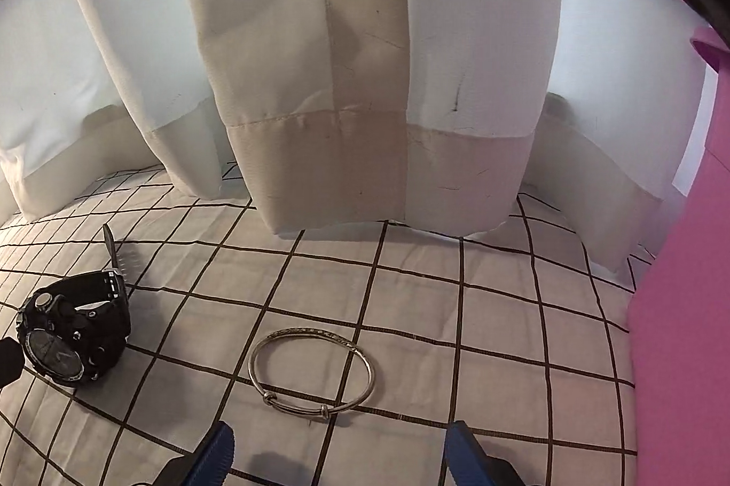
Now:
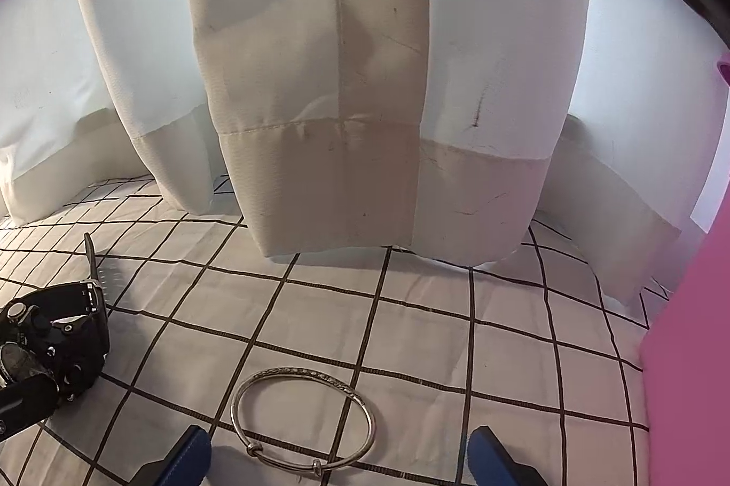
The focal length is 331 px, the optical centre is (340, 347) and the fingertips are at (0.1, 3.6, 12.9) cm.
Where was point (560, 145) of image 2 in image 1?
[544, 123]
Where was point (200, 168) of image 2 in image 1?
[209, 157]
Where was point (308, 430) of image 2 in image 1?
[317, 380]
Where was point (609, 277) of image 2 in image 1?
[595, 245]
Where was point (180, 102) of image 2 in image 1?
[185, 98]
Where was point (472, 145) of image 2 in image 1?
[454, 128]
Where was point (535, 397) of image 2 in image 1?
[521, 351]
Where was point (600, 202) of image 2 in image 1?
[584, 175]
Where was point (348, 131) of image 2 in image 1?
[342, 120]
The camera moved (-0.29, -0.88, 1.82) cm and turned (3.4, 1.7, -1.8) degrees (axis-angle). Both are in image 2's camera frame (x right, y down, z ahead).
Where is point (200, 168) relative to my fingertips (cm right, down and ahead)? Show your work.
Same point in image 1: (209, 157)
Lens distortion: too large to triangulate
Depth ≈ 17.9 cm
Right of the camera ≈ -9.2 cm
Down from the camera ≈ -11.7 cm
Offset = (right, down, depth) − fingertips = (-9.2, -11.7, 17.9) − (0.1, 3.6, 12.9) = (-9.3, -15.3, 5.0) cm
If I closed now, would that point be between the fingertips? no
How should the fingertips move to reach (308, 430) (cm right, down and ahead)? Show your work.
Same point in image 1: (317, 380)
Lens distortion: small
Without the rotation = (317, 380) rotated by (-3.4, -1.7, 1.8) degrees = (306, 399)
Parallax in y = 399 − 430 = -31 px
Pixels from centre = 399 − 347 = 52 px
Depth = (focal length × move down − pixels from centre × move ahead) / parallax = (331 × (-0.88) − 52 × 1.82) / (-31) = (-291.28 − 94.64) / (-31) = -385.92 / (-31) = 12.4 cm
Right of the camera = (x − centre x) × depth / focal length = (308 − 340) × 12.4 / 331 = -1.2 cm
Down from the camera = (y − centre y) × depth / focal length = (430 − 347) × 12.4 / 331 = 3.1 cm
Offset = (right, down, depth) − fingertips = (-1.2, 3.1, 12.4) − (0.1, 3.6, 12.9) = (-1.3, -0.5, -0.5) cm
If I closed now, would that point be between the fingertips? yes
